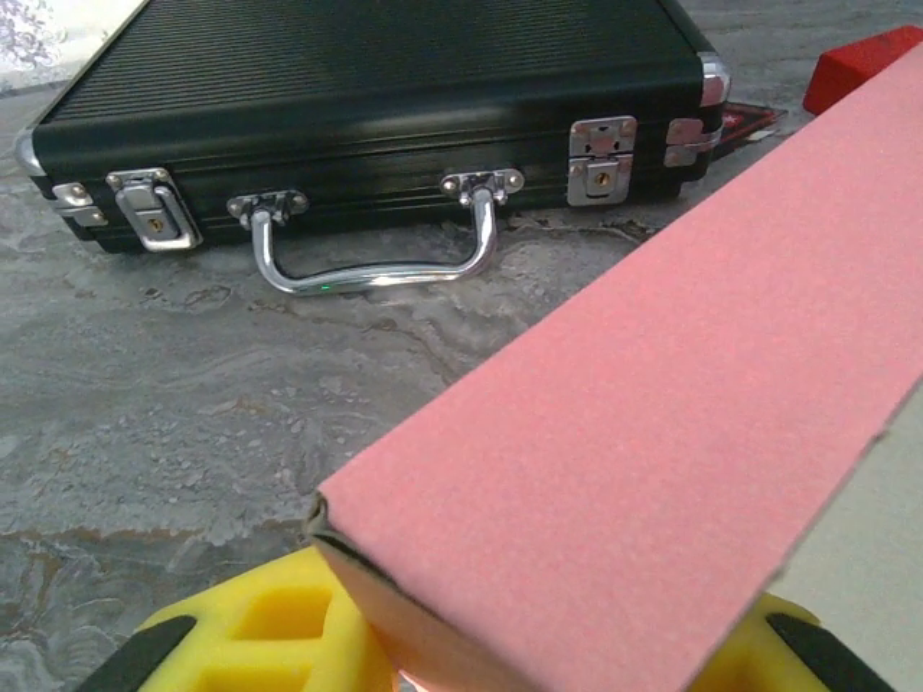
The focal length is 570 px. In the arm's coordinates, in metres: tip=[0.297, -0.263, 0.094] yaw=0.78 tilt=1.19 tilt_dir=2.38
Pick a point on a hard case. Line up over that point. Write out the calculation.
Hard case: at (225, 121)
Going straight down, the gripper lands at: (476, 559)
Error right in the picture ≈ -0.104 m
Error up in the picture ≈ 0.184 m
Picture right, in the arm's axes = (cos(yaw), sin(yaw)) = (cos(0.78), sin(0.78)) = (0.711, 0.703)
Picture up, in the arm's axes = (-sin(yaw), cos(yaw)) = (-0.703, 0.711)
Move = error right × picture right + error up × picture up = -0.104 × (0.711, 0.703) + 0.184 × (-0.703, 0.711) = (-0.203, 0.058) m
Goal = tip + move = (0.297, -0.263) + (-0.203, 0.058) = (0.094, -0.205) m
Distance to move = √((-0.203)² + 0.058²) = 0.211 m
Lined up to begin with (within 0.02 m)? 0.211 ≥ 0.02, so no
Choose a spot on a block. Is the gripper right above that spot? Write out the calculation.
Block: at (568, 526)
Going straight down, the gripper lands at: (476, 559)
Error right in the picture ≈ 0.011 m
Error up in the picture ≈ -0.013 m (measured in the arm's xy plane; from this camera angle, the point appears above the landing spot)
Picture right, in the arm's axes = (cos(yaw), sin(yaw)) = (cos(0.78), sin(0.78)) = (0.711, 0.703)
Picture up, in the arm's axes = (-sin(yaw), cos(yaw)) = (-0.703, 0.711)
Move = error right × picture right + error up × picture up = 0.011 × (0.711, 0.703) + (-0.013) × (-0.703, 0.711) = (0.017, -0.002) m
Goal = tip + move = (0.297, -0.263) + (0.017, -0.002) = (0.314, -0.265) m
Distance to move = √(0.017² + (-0.002)²) = 0.017 m
Lined up (within 0.02 m)? 0.017 < 0.02, so yes
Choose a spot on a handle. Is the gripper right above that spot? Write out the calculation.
Handle: at (479, 191)
Going straight down, the gripper lands at: (476, 559)
Error right in the picture ≈ -0.001 m
Error up in the picture ≈ 0.171 m
Picture right, in the arm's axes = (cos(yaw), sin(yaw)) = (cos(0.78), sin(0.78)) = (0.711, 0.703)
Picture up, in the arm's axes = (-sin(yaw), cos(yaw)) = (-0.703, 0.711)
Move = error right × picture right + error up × picture up = -0.001 × (0.711, 0.703) + 0.171 × (-0.703, 0.711) = (-0.121, 0.121) m
Goal = tip + move = (0.297, -0.263) + (-0.121, 0.121) = (0.176, -0.142) m
Distance to move = √((-0.121)² + 0.121²) = 0.171 m
Lined up (within 0.02 m)? 0.171 ≥ 0.02, so no
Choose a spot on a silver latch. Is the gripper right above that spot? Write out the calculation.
Silver latch: at (149, 201)
Going straight down, the gripper lands at: (476, 559)
Error right in the picture ≈ -0.142 m
Error up in the picture ≈ 0.168 m
Picture right, in the arm's axes = (cos(yaw), sin(yaw)) = (cos(0.78), sin(0.78)) = (0.711, 0.703)
Picture up, in the arm's axes = (-sin(yaw), cos(yaw)) = (-0.703, 0.711)
Move = error right × picture right + error up × picture up = -0.142 × (0.711, 0.703) + 0.168 × (-0.703, 0.711) = (-0.219, 0.020) m
Goal = tip + move = (0.297, -0.263) + (-0.219, 0.020) = (0.078, -0.243) m
Distance to move = √((-0.219)² + 0.020²) = 0.220 m
Lined up (within 0.02 m)? 0.220 ≥ 0.02, so no
